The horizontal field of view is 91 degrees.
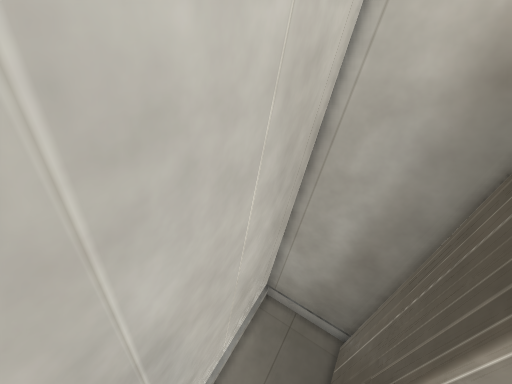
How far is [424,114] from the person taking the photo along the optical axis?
62.3 centimetres

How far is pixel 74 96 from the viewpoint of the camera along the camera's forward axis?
13.6 cm

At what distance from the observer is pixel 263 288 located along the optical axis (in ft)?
4.295

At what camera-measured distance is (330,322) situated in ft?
4.045

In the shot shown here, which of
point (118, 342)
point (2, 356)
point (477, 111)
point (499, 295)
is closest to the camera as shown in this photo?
point (2, 356)

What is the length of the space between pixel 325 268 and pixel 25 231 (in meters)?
1.059

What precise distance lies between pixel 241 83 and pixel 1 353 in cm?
29.4

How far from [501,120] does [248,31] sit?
2.088ft

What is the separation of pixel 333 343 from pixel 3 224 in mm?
1414

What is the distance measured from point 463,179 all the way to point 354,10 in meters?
0.499

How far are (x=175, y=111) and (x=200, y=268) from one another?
0.913 ft

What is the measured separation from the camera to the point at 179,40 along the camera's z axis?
18.0 centimetres

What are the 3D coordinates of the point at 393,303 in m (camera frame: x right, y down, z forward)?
(0.466, 0.378, 0.847)

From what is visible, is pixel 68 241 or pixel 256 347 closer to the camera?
pixel 68 241

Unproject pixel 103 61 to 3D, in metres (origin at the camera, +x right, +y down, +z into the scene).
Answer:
(-0.086, -0.074, 0.142)

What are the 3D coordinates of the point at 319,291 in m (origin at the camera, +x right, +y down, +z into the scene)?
(0.294, 0.461, 1.158)

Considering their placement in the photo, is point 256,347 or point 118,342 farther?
point 256,347

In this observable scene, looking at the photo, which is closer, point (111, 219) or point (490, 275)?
point (111, 219)

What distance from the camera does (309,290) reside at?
3.908 feet

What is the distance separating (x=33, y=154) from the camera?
0.131 metres

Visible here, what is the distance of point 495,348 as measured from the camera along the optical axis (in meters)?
0.396

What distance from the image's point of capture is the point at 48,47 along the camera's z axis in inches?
4.63

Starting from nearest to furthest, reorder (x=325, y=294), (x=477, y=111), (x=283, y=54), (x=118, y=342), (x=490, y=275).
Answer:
(x=118, y=342) → (x=283, y=54) → (x=490, y=275) → (x=477, y=111) → (x=325, y=294)
